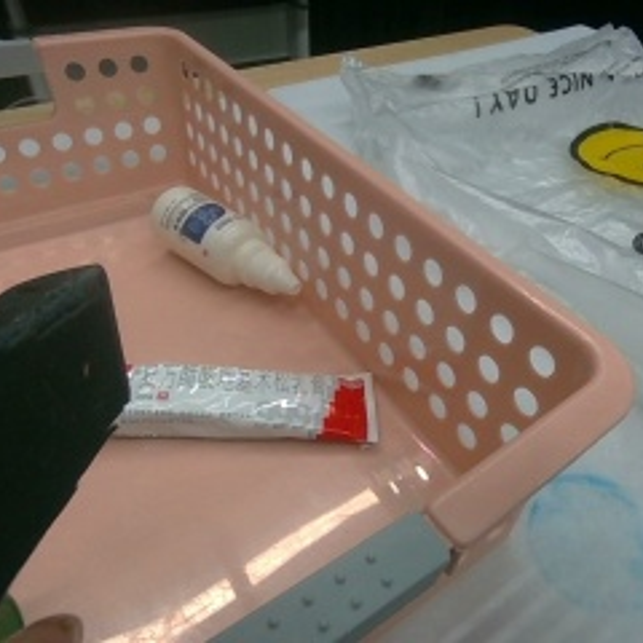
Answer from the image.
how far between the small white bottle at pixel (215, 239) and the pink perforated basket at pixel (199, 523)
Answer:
The distance is about 12.3 cm.
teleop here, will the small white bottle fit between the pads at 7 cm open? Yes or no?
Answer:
Yes.
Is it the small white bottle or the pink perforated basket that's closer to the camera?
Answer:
Pretty sure it's the pink perforated basket.
